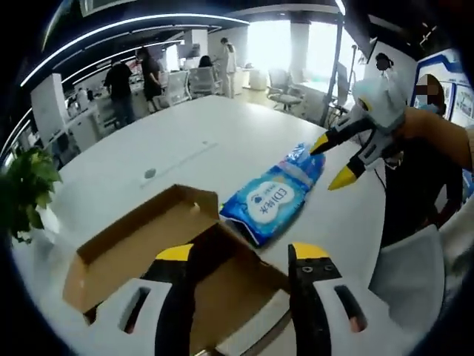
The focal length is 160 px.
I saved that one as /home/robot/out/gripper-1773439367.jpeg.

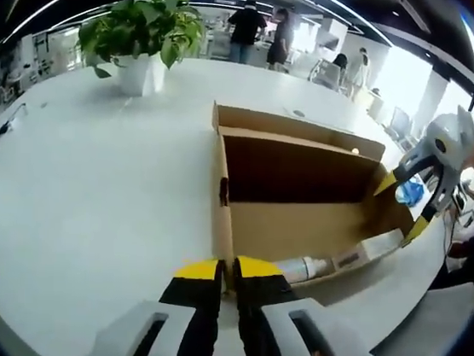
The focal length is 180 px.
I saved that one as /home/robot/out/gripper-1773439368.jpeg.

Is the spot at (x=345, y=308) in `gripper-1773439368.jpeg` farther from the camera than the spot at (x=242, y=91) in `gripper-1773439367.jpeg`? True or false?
false
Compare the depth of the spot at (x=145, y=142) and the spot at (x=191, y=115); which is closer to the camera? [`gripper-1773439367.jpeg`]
spot at (x=145, y=142)
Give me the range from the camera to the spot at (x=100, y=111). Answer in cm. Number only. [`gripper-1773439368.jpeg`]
34.0
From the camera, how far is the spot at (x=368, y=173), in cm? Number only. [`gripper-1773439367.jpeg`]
41.9
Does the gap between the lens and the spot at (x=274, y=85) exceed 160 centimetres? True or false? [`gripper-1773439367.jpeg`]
true
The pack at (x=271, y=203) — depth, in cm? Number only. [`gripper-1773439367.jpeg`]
29.3
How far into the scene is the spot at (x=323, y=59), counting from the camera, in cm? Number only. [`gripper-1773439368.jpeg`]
231.1
